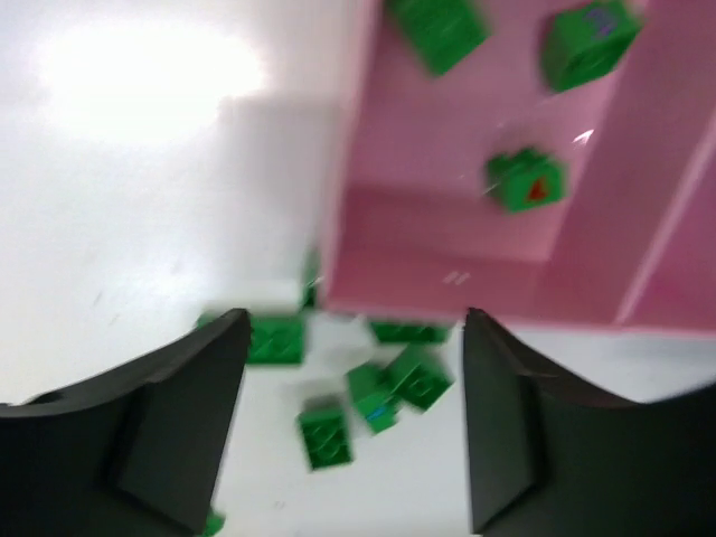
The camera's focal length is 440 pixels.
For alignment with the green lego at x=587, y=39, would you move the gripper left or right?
right
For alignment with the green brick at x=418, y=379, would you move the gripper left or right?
right
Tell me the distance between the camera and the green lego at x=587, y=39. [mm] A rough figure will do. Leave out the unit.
186
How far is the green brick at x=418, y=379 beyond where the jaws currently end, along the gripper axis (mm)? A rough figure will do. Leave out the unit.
44
